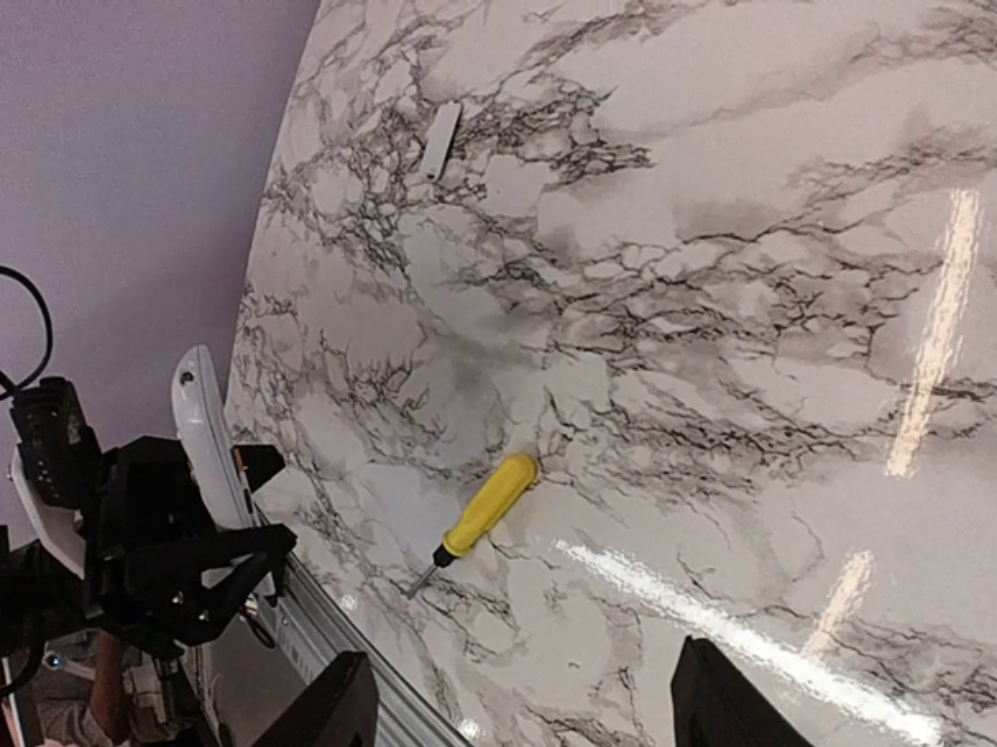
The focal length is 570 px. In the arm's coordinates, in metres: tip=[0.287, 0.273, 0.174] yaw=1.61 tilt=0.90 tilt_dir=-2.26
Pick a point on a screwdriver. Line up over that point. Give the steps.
Screwdriver: pixel (516, 472)
Spot straight below the gripper: (788, 533)
Offset right in the image ≈ -0.143 m
Offset up in the image ≈ 0.025 m
Image right, in the arm's axes = (cos(yaw), sin(yaw)) = (cos(1.61), sin(1.61)) = (-0.039, 0.999)
Image up, in the arm's axes = (-sin(yaw), cos(yaw)) = (-0.999, -0.039)
Move = offset right · image right + offset up · image up = -0.143 · (-0.039, 0.999) + 0.025 · (-0.999, -0.039) = (-0.019, -0.144) m
New position = tip + move = (0.287, 0.273) + (-0.019, -0.144) = (0.268, 0.129) m
Length of the move = √((-0.019)² + (-0.144)²) = 0.145 m
Lined up before moving (within 0.02 m)? 0.145 ≥ 0.02, so no
